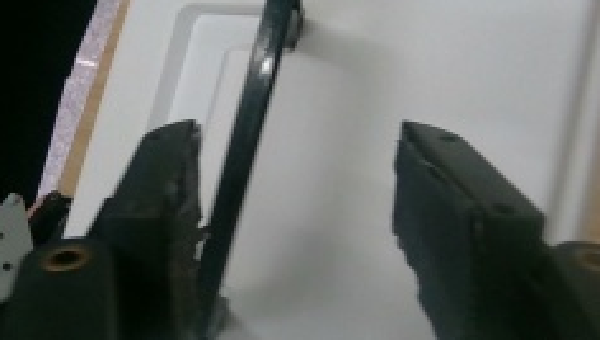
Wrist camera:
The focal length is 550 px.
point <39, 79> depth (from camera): 113.3 centimetres
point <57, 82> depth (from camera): 117.0 centimetres
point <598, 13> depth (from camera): 15.1 centimetres
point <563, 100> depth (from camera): 15.2 centimetres
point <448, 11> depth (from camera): 17.3 centimetres
